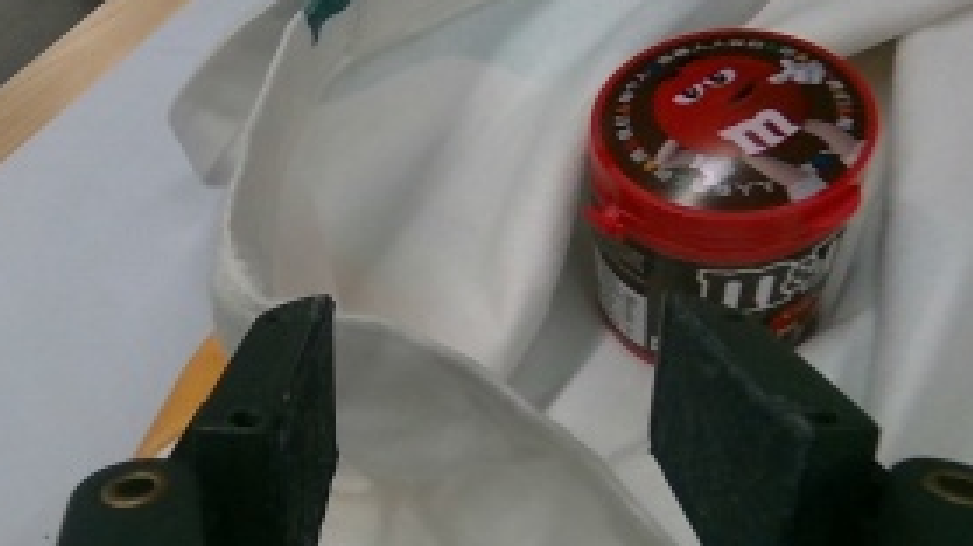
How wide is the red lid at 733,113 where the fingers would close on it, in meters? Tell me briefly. Just about 0.061 m.
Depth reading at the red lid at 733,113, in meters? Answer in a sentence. I'd estimate 0.175 m.
